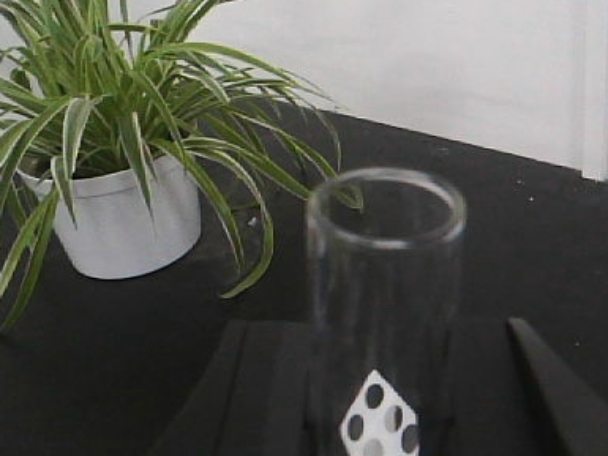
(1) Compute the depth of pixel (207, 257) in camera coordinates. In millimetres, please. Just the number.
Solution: 839
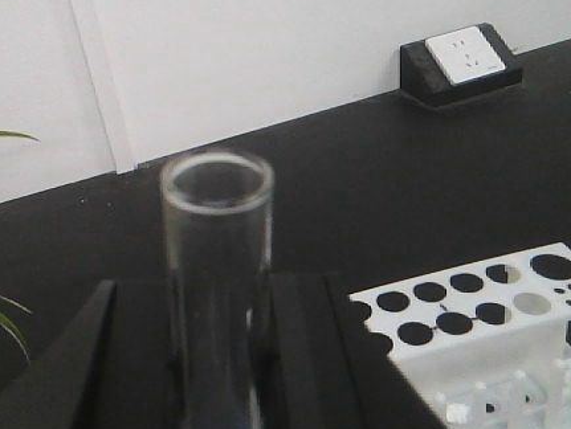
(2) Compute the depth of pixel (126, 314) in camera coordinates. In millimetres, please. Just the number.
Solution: 107
